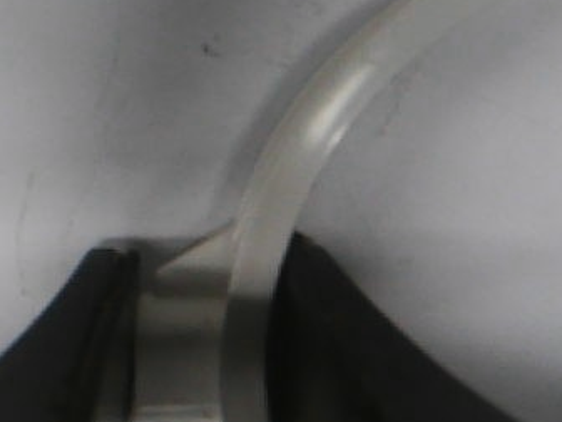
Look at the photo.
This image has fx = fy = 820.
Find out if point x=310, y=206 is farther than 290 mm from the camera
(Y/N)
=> N.
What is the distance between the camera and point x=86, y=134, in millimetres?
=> 120 mm.
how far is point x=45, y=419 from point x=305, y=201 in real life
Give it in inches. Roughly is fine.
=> 2 in.
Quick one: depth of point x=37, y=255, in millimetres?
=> 122 mm.
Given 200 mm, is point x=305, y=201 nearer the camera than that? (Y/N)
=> Y.
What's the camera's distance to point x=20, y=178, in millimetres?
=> 120 mm.
